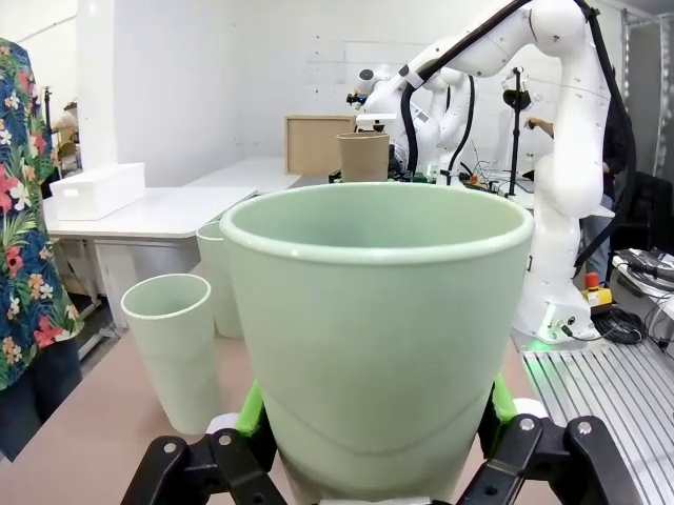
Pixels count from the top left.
**Question:** Tell me the distance from the camera to pixel (240, 403).
**Answer:** around 0.42 m

**Question:** Is it the case that pixel (665, 174) is closer to the camera than pixel (245, 466)?
**Answer:** no

**Question:** Which is further off, pixel (132, 274) or pixel (314, 21)?
**Answer:** pixel (314, 21)

**Question:** What's the camera's distance to pixel (236, 143)?
**Answer:** around 3.25 m

**Question:** From where this photo was taken, how far away is pixel (95, 214)?
**Answer:** around 1.15 m

**Question:** Say how far pixel (240, 403) is from pixel (132, 274).
**Answer:** around 1.82 m

**Question:** How much is the distance from pixel (236, 143) to pixel (245, 466)?
**Answer:** around 3.46 m

